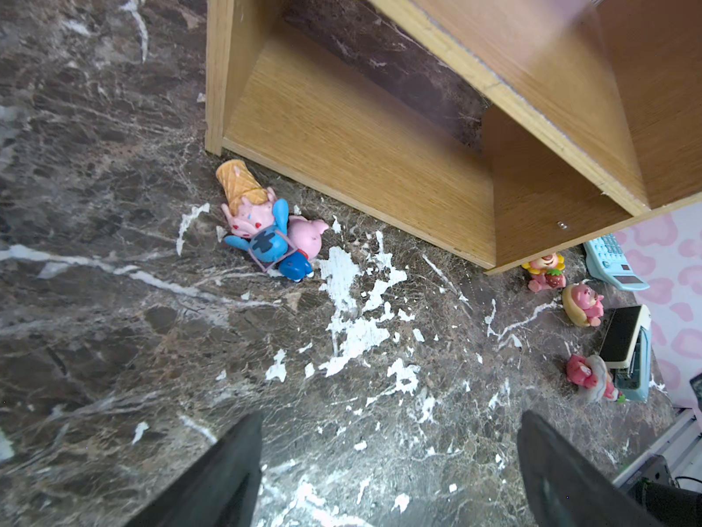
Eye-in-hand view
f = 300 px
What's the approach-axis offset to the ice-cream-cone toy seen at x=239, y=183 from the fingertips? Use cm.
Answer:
About 15.3 centimetres, forward only.
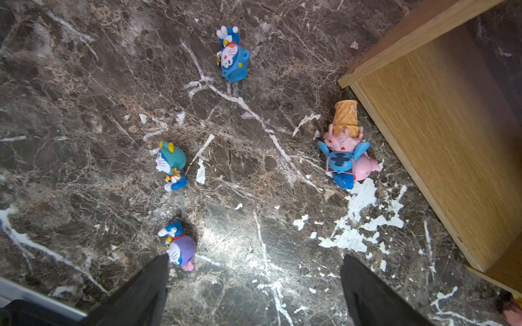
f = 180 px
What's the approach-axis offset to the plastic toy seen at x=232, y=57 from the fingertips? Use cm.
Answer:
About 14.4 centimetres, forward only.
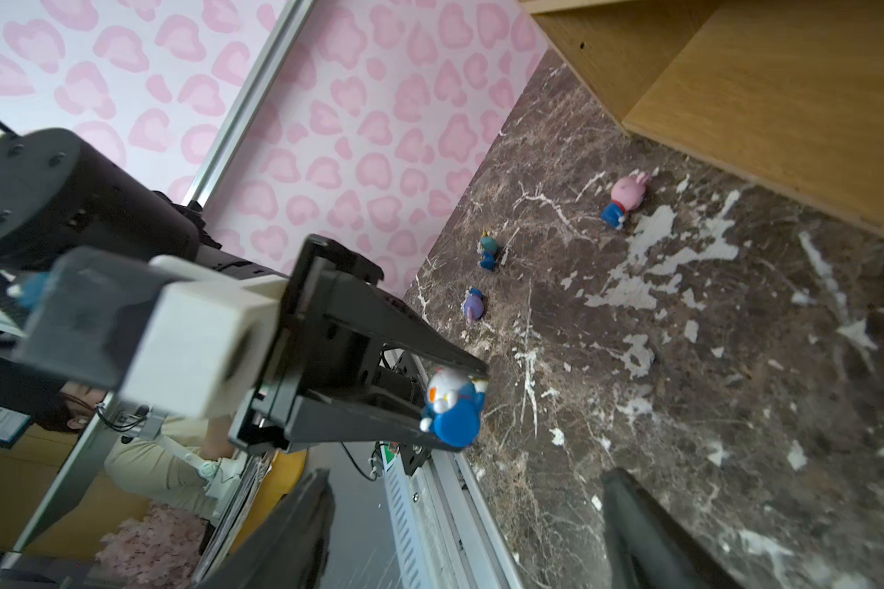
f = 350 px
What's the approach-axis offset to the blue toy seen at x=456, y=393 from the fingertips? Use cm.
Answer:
About 5.5 centimetres, forward only.
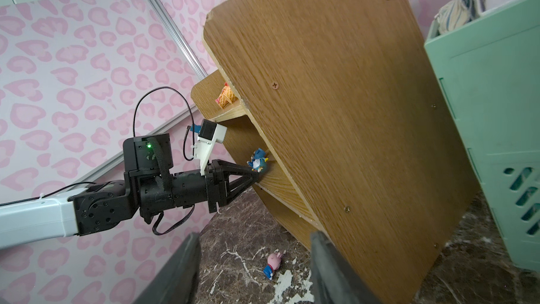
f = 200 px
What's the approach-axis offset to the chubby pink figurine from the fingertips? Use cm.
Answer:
About 20.1 centimetres, forward only.
